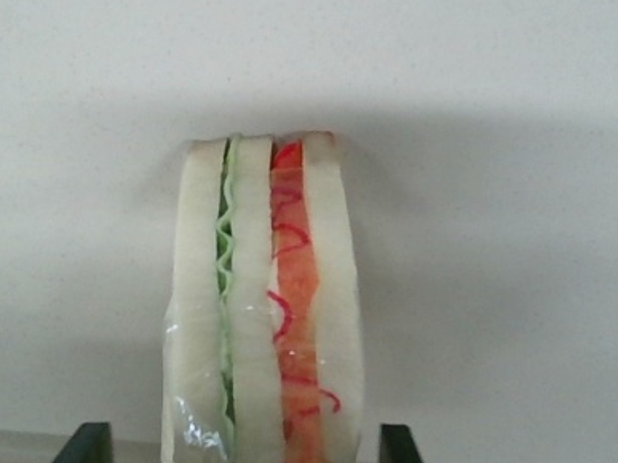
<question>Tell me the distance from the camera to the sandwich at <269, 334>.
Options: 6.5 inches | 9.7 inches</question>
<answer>6.5 inches</answer>
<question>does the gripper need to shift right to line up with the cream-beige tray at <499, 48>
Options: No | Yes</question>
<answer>Yes</answer>
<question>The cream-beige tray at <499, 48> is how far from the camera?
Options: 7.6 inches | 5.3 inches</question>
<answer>7.6 inches</answer>
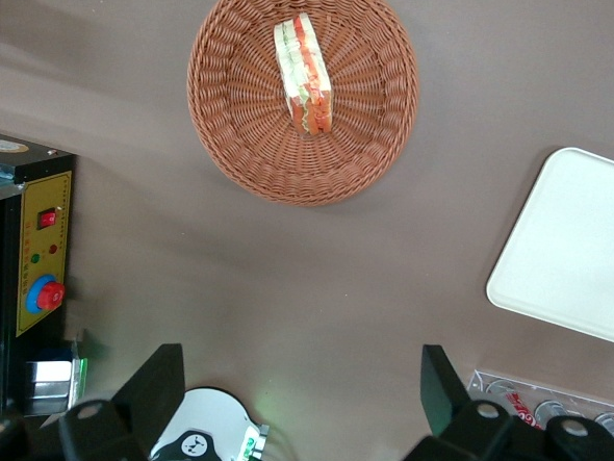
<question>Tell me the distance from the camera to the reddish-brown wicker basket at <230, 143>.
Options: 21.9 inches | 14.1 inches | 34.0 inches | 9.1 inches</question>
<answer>21.9 inches</answer>
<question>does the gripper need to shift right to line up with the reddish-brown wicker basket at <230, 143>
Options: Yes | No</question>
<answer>No</answer>
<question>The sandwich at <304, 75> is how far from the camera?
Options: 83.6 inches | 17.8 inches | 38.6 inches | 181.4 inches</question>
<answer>17.8 inches</answer>
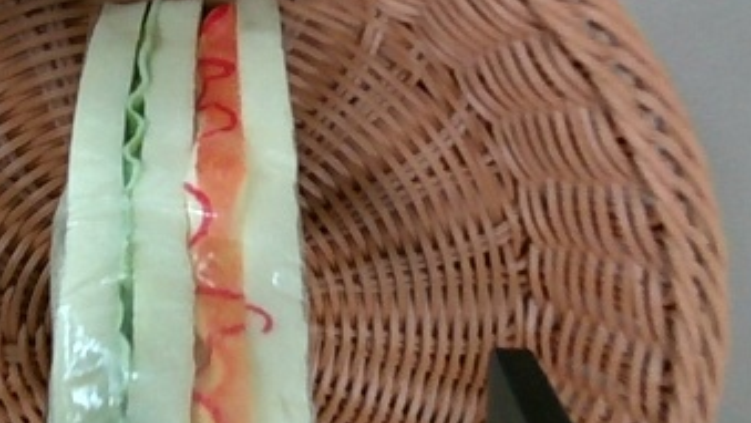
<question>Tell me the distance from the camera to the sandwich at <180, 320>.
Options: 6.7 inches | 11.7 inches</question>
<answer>6.7 inches</answer>
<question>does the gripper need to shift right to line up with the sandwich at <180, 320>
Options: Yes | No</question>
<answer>No</answer>
